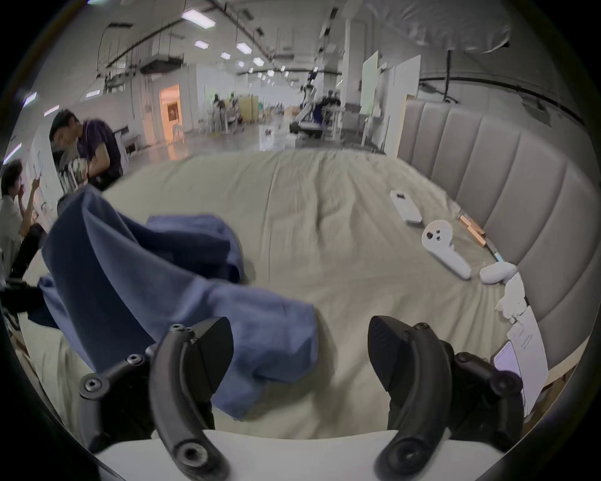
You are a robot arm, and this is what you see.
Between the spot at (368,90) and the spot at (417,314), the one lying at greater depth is the spot at (368,90).
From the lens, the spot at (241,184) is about 40.6 cm away.
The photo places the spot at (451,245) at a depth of 24.6 cm.
